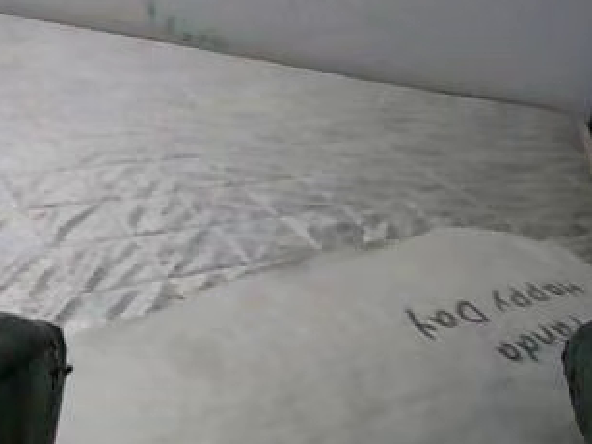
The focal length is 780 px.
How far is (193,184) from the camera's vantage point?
0.99m

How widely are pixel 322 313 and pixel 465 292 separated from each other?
4.15 inches

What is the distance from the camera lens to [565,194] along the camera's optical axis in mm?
1091

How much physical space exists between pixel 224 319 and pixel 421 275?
0.488 feet

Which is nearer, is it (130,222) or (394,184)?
(130,222)

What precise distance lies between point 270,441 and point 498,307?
0.668ft

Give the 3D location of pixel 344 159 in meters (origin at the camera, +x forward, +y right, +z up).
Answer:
(1.114, 0.066, 0.085)

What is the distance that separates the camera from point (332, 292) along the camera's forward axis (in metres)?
0.52

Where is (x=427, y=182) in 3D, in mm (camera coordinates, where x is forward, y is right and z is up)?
(1073, 174, 51)

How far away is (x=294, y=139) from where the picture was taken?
1150 mm

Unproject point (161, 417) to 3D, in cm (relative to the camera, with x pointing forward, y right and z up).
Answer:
(40.0, -7.0, -10.2)

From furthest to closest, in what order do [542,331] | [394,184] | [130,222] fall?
[394,184], [130,222], [542,331]

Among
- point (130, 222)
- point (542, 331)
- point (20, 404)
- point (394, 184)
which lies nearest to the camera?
point (20, 404)

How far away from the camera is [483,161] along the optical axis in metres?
1.16

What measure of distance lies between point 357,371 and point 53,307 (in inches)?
15.20

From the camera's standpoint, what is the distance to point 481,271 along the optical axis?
566 mm

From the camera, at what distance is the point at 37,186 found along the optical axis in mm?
940

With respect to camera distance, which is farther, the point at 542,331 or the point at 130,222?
the point at 130,222

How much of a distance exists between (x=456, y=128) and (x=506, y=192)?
219 mm

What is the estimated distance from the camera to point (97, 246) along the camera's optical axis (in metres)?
0.84

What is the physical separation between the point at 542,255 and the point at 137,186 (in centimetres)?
52.7

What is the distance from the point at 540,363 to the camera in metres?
0.49
